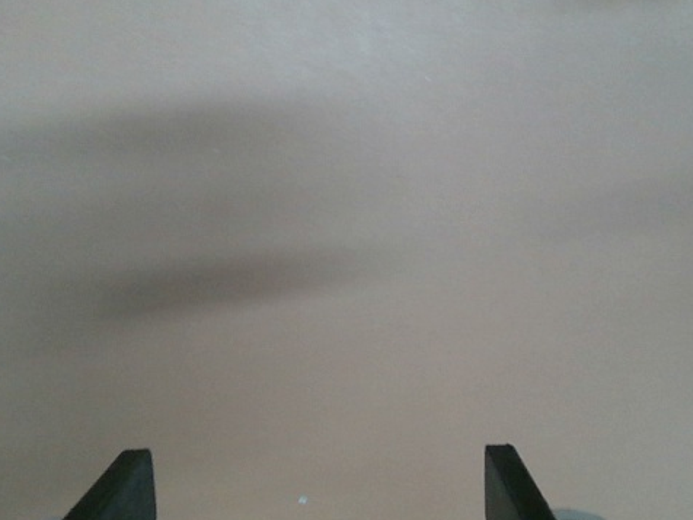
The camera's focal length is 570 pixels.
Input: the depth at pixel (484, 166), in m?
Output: 0.410 m
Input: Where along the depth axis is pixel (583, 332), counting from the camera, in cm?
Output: 46.8 cm
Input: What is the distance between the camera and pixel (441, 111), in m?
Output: 0.393 m
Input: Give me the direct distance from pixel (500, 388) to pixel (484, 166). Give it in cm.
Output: 18.9 cm
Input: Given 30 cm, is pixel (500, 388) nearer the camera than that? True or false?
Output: false
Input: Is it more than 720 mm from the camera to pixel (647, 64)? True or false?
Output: false
